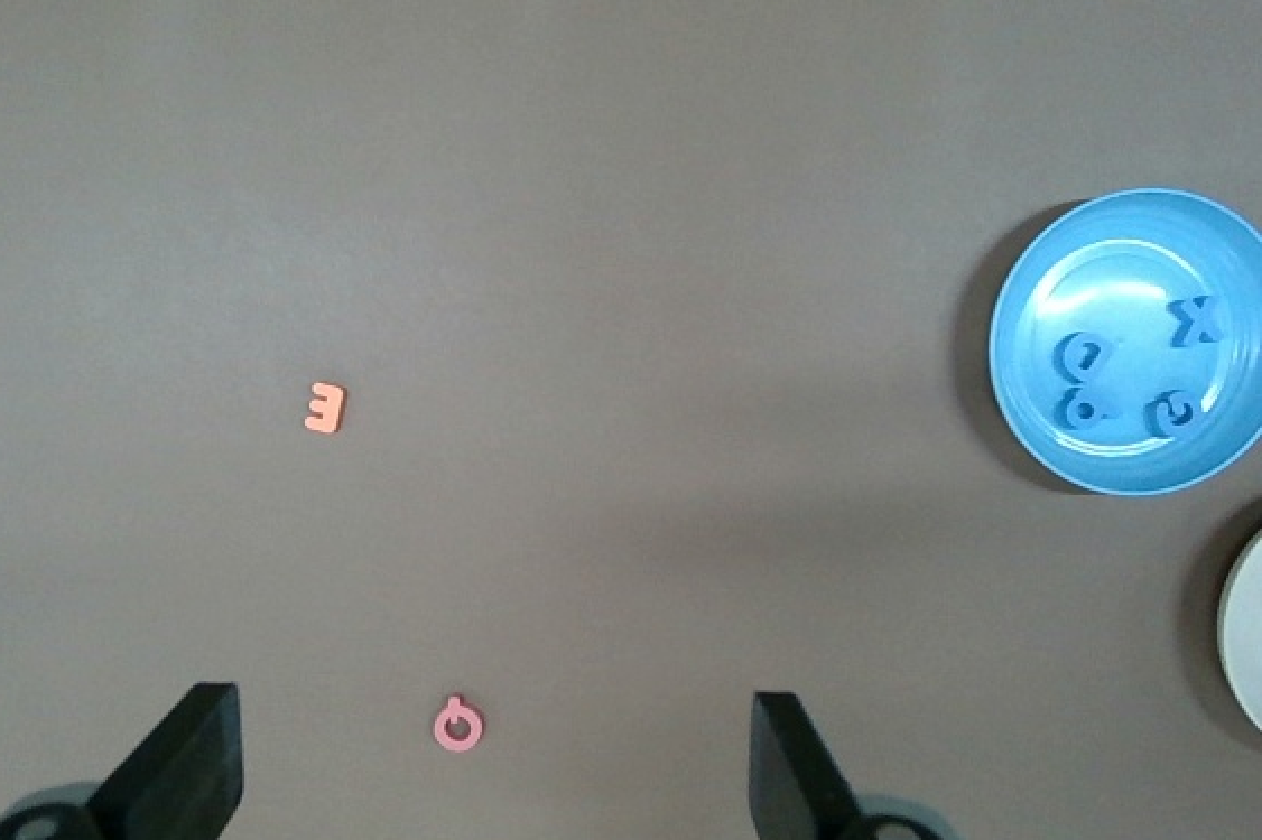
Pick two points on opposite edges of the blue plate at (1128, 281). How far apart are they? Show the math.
Real span ≈ 19.7 cm
Edges: (1124, 191), (1124, 496)
Span in pixels = 496 − 191 = 305 px
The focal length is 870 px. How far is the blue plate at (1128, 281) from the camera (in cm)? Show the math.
Depth = focal length × real span / span in pixels = 870 × 19.7 / 305 = 56.2 cm
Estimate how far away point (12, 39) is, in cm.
56.6
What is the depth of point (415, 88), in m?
0.57
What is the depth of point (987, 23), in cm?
56.2
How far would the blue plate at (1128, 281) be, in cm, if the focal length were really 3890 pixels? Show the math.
Depth = focal length × real span / span in pixels = 3890 × 19.7 / 305 = 251.3 cm
